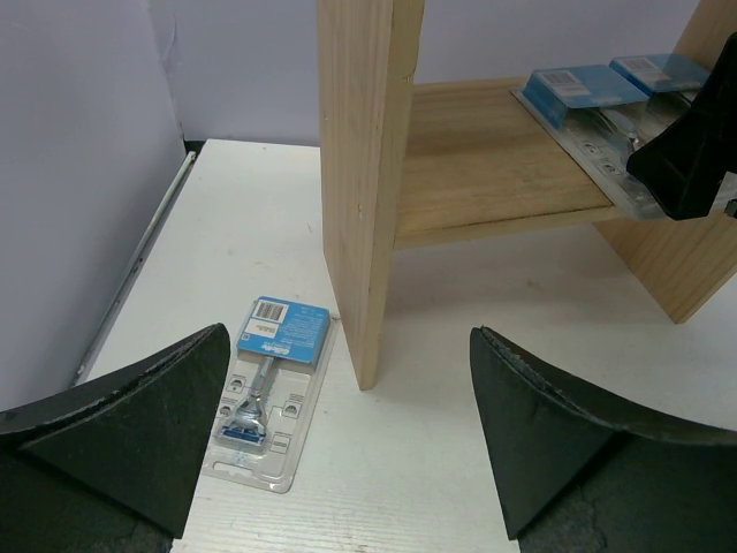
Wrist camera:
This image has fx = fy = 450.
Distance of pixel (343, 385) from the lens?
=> about 459 mm
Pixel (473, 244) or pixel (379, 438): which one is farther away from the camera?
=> pixel (473, 244)
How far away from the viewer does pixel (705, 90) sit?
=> about 242 mm
